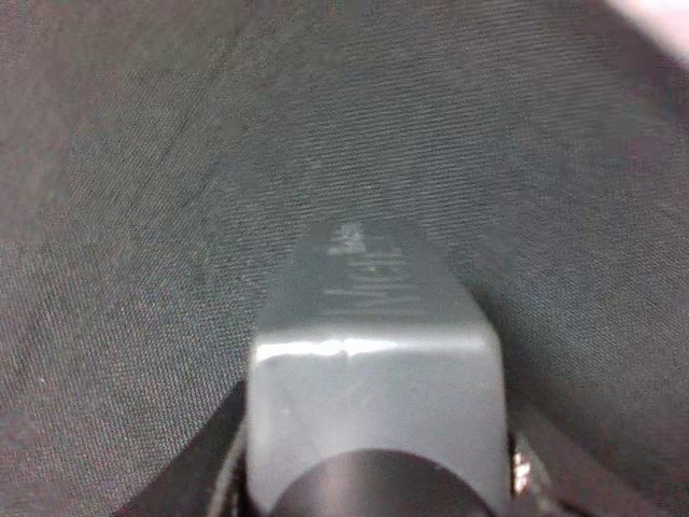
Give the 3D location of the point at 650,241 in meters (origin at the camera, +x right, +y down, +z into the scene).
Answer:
(0.125, -0.007, 0.272)

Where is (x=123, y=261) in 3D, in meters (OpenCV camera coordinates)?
(-0.094, 0.001, 0.277)

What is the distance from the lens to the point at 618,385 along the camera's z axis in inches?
10.96

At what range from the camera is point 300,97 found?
269 millimetres

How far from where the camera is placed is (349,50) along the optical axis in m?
0.27

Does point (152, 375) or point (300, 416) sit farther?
point (152, 375)

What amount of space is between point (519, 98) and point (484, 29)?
0.03 m

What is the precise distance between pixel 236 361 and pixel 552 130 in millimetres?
163

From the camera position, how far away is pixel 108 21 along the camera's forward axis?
268mm

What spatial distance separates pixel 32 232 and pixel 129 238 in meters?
0.04

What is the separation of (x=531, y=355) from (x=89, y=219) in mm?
194

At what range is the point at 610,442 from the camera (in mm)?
281

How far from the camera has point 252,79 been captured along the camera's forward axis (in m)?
0.27

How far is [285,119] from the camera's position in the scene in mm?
270

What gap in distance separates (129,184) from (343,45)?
0.345 ft

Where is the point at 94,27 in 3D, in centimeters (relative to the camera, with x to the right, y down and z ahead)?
(-10.2, -9.4, 26.8)

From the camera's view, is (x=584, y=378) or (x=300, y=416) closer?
(x=300, y=416)

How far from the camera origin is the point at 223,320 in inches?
10.99

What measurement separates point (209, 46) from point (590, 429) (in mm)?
225

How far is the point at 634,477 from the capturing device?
282mm
